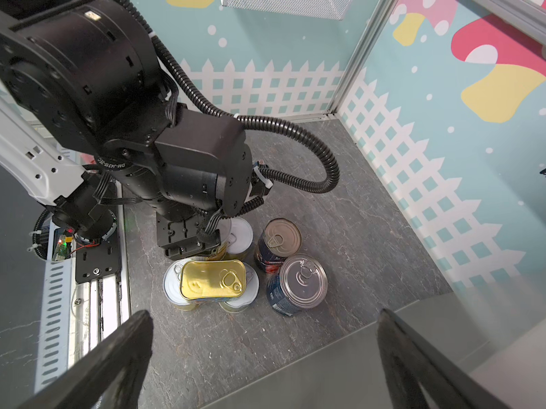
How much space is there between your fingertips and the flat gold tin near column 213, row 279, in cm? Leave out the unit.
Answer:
28.8
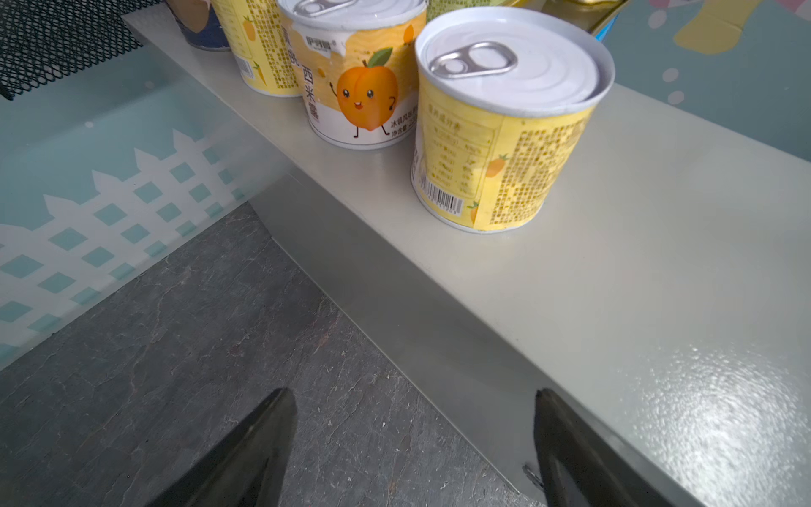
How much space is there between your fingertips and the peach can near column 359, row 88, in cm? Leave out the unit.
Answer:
13.5
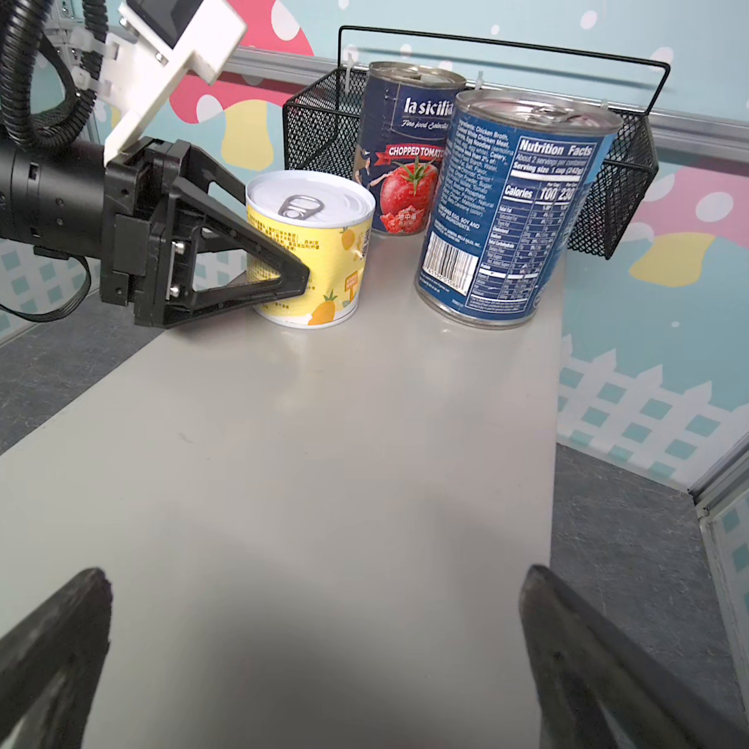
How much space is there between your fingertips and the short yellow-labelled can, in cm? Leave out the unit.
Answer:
16.6
